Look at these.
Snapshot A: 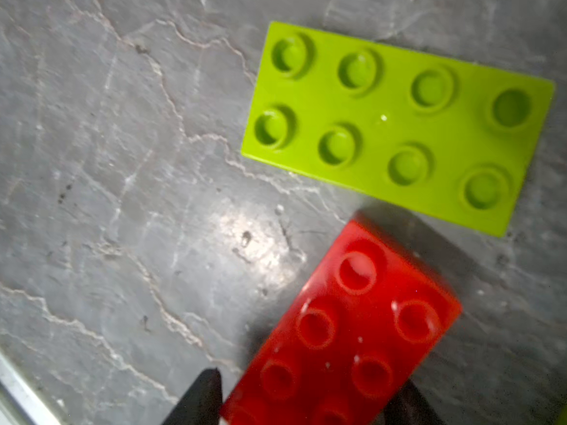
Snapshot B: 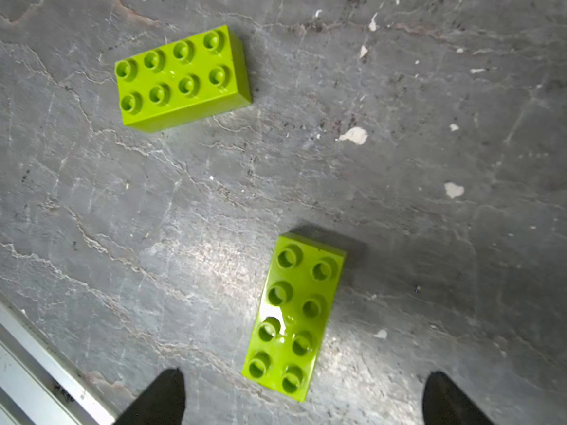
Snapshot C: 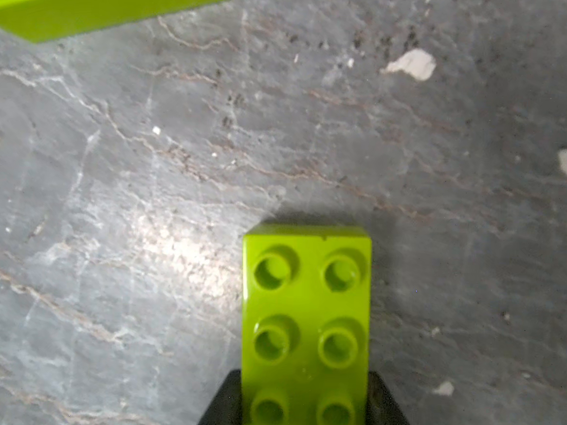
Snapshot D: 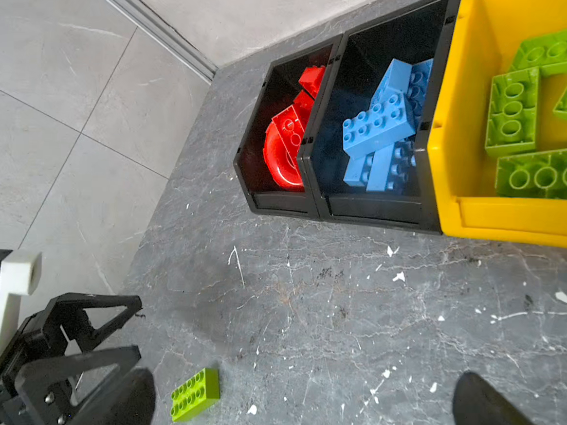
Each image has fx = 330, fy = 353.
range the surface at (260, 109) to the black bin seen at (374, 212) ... 205 millimetres
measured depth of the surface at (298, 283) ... 360 millimetres
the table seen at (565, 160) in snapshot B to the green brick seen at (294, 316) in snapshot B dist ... 134 millimetres
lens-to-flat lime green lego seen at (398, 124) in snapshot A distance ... 70 millimetres
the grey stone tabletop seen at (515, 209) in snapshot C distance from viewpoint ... 90 millimetres
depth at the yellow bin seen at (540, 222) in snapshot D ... 186 millimetres
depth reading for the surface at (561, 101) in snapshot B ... 133 millimetres
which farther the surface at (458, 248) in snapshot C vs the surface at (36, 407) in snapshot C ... The surface at (36, 407) in snapshot C
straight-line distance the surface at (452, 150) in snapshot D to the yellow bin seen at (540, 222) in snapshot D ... 66 millimetres
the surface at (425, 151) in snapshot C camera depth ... 92 millimetres
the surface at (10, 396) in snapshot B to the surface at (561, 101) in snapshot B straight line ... 338 millimetres
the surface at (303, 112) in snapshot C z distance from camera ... 95 millimetres
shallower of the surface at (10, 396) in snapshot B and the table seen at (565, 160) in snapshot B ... The table seen at (565, 160) in snapshot B
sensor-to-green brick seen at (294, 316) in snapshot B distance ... 146 millimetres
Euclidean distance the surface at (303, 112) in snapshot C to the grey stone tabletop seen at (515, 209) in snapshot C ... 67 millimetres
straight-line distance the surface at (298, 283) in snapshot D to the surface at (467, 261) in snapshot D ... 175 millimetres
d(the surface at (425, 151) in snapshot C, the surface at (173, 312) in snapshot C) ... 89 millimetres
